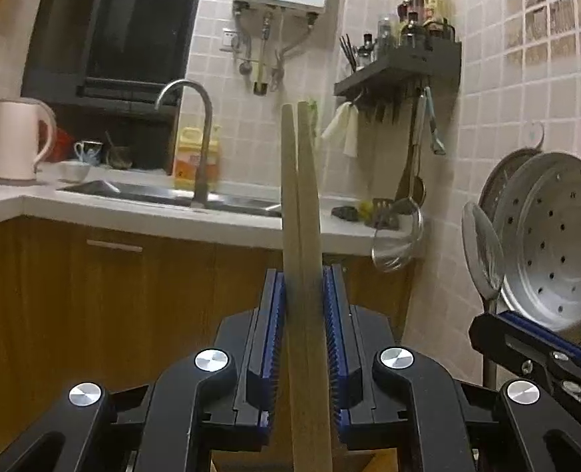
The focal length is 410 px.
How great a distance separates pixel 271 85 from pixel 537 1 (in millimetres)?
1057

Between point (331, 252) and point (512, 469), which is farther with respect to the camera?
point (331, 252)

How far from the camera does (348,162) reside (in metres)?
1.41

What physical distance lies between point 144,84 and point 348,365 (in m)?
1.59

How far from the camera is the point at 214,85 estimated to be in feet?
4.74

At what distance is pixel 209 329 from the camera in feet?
3.33

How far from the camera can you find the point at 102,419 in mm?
67

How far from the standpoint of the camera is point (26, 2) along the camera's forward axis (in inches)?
45.06

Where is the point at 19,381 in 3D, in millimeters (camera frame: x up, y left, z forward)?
(-431, 745, 903)

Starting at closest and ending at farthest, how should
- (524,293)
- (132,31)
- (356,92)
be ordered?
(524,293), (356,92), (132,31)

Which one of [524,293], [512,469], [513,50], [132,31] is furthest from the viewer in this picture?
[132,31]

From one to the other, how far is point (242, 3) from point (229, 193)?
71.8cm

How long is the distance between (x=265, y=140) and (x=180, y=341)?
32.70 inches

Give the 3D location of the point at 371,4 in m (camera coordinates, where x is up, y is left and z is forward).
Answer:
(0.834, -0.295, 1.299)

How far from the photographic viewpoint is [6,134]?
3.026 feet

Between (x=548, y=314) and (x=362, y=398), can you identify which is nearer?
(x=362, y=398)

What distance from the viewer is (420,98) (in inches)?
34.71

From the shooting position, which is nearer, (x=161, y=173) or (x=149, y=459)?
(x=149, y=459)

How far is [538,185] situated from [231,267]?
2.296 feet

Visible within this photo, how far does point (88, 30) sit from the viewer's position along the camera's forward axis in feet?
4.43

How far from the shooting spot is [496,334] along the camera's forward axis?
0.16 metres

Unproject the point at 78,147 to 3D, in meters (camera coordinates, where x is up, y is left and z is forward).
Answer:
(0.316, 0.820, 1.401)

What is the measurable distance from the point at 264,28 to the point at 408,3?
576 millimetres
